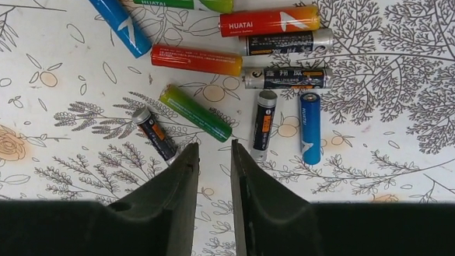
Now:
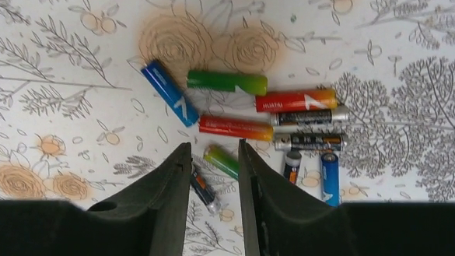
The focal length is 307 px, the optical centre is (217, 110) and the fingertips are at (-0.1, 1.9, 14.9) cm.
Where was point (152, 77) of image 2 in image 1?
out of view
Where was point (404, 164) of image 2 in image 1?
[395, 106]
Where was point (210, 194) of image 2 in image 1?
[171, 148]
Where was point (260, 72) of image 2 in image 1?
out of view
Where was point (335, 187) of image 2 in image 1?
[316, 135]
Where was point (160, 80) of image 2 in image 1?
out of view
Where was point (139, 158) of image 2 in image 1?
[84, 104]
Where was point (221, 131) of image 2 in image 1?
[179, 64]
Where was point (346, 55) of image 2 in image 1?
out of view
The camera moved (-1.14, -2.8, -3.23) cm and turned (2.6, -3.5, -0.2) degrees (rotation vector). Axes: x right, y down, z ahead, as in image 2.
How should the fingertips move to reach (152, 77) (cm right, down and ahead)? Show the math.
Match in image 1: out of view, so can't triangulate
Estimated depth ≈ 16.4 cm
Right of the camera = (x − centre x) × depth / focal length = (152 − 217) × 16.4 / 307 = -3.5 cm
Down from the camera = (y − centre y) × depth / focal length = (77 − 110) × 16.4 / 307 = -1.8 cm
From the fingertips = (right, down, depth) − fingertips = (-3.5, -1.8, 16.4) − (-0.1, 1.9, 14.9) = (-3.4, -3.7, 1.5) cm
Would closing now pinch that exact spot? no
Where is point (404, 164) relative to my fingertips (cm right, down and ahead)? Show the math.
Match in image 1: (395, 106)
Lens distortion: small
With the camera's turn undone = (395, 106) rotated by (-2.6, 3.5, 0.2) degrees = (421, 121)
Parallax in y = 121 − 164 = -43 px
Pixels from centre = 121 − 110 = 11 px
Depth = (focal length × move down − pixels from centre × move ahead) / parallax = (307 × (-2.8) − 11 × (-3.23)) / (-43) = (-859.6 − (-35.53)) / (-43) = -824.07 / (-43) = 19.2 cm
Right of the camera ≈ 11.9 cm
Down from the camera ≈ 3.5 cm
From the fingertips = (right, down, depth) − fingertips = (11.9, 3.5, 19.2) − (-0.1, 1.9, 14.9) = (12.0, 1.6, 4.3) cm
Would closing now pinch that exact spot? no
